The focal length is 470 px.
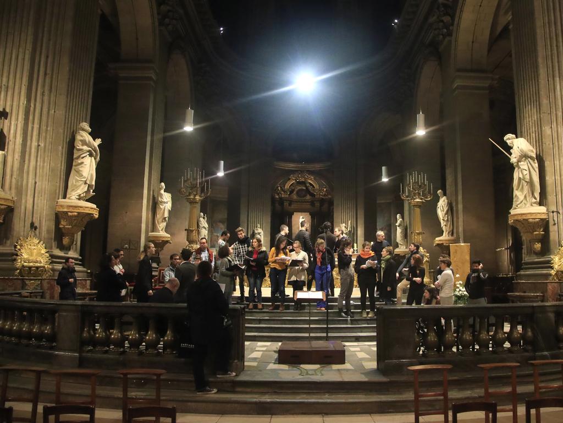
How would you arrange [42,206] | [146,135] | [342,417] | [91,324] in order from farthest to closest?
[146,135]
[42,206]
[91,324]
[342,417]

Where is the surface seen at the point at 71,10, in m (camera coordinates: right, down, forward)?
(-4.27, -4.07, 9.45)

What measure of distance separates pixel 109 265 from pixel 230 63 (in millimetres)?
17149

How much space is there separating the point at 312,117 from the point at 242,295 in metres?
17.6

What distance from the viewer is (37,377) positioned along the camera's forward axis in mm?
3869

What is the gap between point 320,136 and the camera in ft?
87.8

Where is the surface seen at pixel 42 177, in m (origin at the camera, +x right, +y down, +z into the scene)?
(-4.51, -0.65, 8.80)

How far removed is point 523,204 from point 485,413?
7104mm

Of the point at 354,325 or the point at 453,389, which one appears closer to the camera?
the point at 453,389

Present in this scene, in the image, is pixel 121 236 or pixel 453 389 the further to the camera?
pixel 121 236

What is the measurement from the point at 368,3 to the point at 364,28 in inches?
53.3

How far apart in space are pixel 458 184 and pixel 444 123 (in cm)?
249

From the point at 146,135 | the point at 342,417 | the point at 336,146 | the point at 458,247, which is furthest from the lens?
the point at 336,146

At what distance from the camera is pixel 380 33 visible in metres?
24.0

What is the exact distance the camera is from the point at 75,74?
9.73 m

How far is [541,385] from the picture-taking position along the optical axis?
208 inches

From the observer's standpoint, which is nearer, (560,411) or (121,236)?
(560,411)

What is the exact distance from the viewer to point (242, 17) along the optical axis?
24.6 m

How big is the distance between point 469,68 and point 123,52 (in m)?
10.6

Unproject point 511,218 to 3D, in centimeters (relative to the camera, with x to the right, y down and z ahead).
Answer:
(485, 15, 985)

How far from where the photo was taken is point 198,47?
1900 centimetres

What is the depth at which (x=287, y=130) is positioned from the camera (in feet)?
87.2

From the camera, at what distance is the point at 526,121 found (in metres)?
10.2
